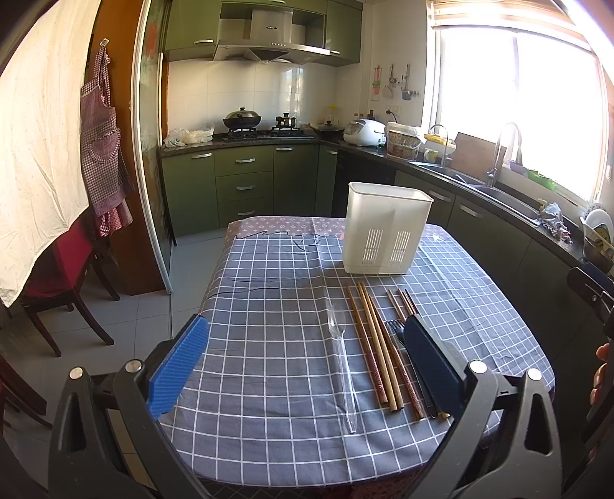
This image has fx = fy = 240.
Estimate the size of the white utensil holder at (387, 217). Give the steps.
Real span ≈ 16.5 cm
Opposite edges: (382, 273), (391, 185)
Span in pixels = √((391 - 382)² + (273 - 185)²) = 88 px
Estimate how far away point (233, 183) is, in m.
1.736
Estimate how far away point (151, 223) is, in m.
1.065
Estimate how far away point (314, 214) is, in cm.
224.6
